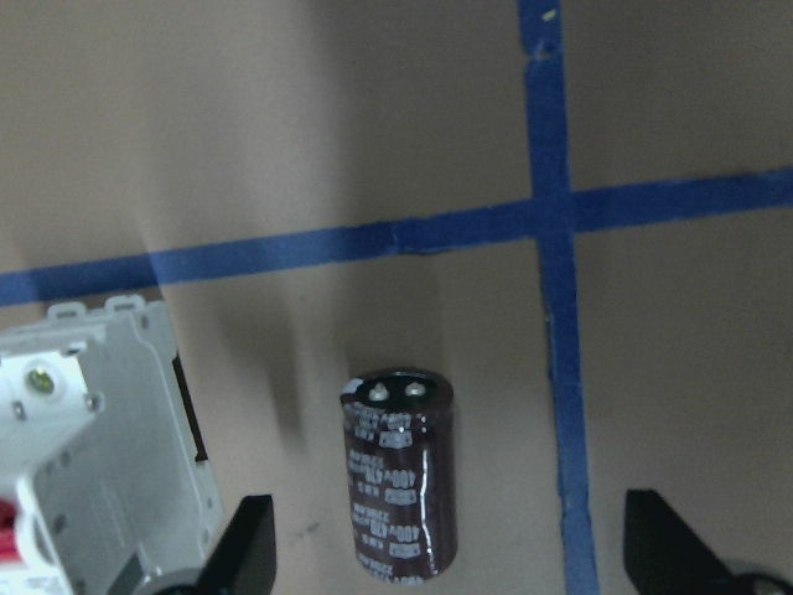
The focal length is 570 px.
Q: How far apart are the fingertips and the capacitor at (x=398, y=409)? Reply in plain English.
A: 3.7 centimetres away.
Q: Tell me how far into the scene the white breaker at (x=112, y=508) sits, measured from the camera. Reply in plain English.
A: Close to 13.0 centimetres.
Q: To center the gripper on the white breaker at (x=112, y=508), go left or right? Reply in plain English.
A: Confirmed: left.
